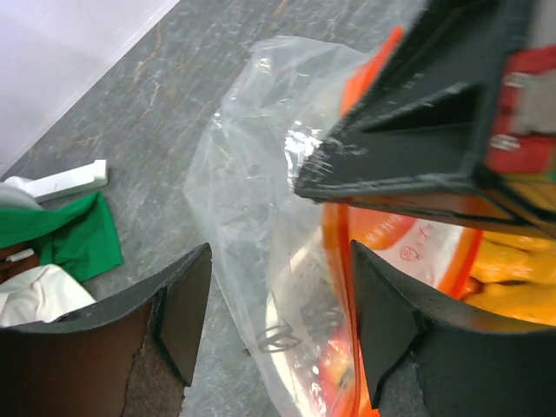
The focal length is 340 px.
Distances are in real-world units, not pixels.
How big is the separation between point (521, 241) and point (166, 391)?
220 mm

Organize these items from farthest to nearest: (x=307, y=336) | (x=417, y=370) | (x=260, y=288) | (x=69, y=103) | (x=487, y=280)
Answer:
(x=69, y=103) → (x=260, y=288) → (x=307, y=336) → (x=487, y=280) → (x=417, y=370)

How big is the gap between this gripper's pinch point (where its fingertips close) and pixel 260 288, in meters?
0.230

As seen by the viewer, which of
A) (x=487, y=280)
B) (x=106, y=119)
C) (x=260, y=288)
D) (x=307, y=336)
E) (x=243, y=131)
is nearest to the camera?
(x=487, y=280)

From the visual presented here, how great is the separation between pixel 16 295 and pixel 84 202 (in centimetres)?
13.5

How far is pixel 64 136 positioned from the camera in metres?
0.554

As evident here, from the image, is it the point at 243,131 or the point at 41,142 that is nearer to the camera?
the point at 243,131

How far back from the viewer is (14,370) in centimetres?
4.6

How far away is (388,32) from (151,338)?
42.4cm

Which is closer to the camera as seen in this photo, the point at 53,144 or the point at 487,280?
the point at 487,280

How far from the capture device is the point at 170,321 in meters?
0.097

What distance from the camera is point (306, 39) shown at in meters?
0.435

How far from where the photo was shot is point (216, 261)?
0.399 m

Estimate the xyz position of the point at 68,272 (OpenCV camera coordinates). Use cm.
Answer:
(-28.8, 8.4, 45.3)

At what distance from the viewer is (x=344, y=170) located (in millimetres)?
113

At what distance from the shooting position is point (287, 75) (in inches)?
16.80

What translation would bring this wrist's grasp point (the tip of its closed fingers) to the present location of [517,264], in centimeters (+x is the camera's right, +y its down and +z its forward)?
(14.7, 1.5, 6.0)

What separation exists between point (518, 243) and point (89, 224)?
0.487 metres

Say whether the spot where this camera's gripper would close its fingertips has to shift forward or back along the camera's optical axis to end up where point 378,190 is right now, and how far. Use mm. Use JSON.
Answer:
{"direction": "back", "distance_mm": 59}

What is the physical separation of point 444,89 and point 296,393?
236 mm

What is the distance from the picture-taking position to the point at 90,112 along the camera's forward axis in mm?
547

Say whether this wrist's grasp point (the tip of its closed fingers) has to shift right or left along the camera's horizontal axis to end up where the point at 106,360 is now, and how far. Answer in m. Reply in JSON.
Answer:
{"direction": "left", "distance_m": 0.031}

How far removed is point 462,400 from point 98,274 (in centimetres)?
48.2

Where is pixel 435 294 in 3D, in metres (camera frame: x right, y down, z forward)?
(0.042, 0.023, 0.094)

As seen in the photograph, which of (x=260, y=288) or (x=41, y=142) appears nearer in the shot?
(x=260, y=288)

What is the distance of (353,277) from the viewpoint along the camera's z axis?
147 mm

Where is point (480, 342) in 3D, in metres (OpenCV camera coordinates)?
(0.030, 0.020, 0.052)
